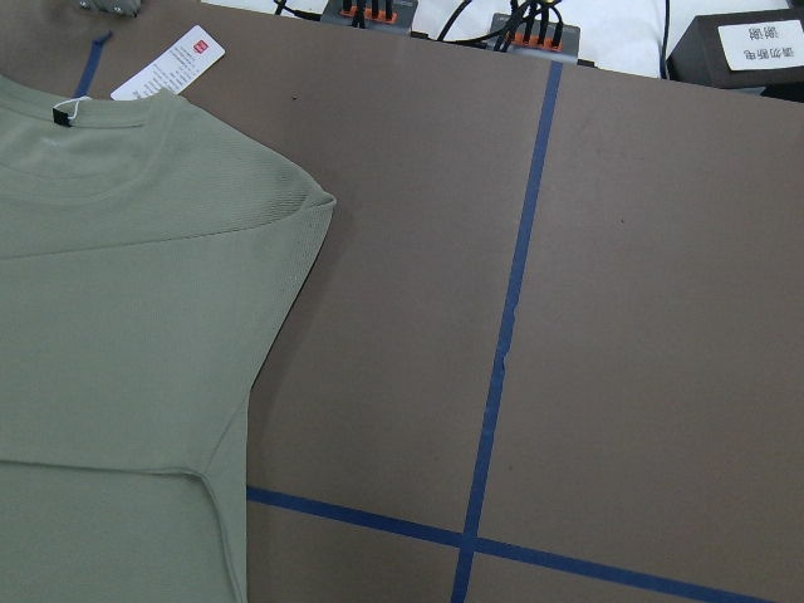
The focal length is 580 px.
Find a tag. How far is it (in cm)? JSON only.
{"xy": [180, 65], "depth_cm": 51.1}
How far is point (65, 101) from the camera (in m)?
0.503
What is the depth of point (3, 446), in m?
0.431
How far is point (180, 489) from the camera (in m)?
0.422
